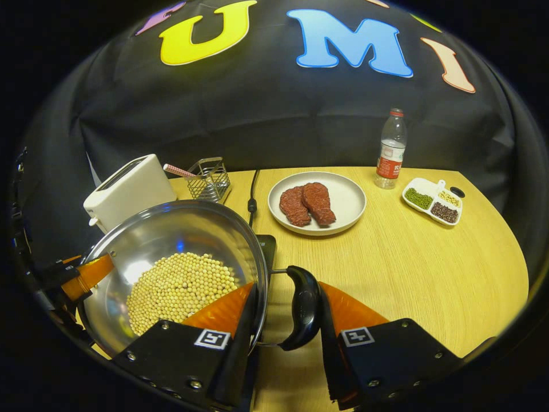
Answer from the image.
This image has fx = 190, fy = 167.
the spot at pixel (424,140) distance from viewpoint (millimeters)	387
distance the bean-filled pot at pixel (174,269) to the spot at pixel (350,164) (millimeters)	518
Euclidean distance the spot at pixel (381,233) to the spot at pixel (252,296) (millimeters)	279
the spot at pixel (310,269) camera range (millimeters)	261
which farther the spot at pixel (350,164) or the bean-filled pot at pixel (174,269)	spot at pixel (350,164)
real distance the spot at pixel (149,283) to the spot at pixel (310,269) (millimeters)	237
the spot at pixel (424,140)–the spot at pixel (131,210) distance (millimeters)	781
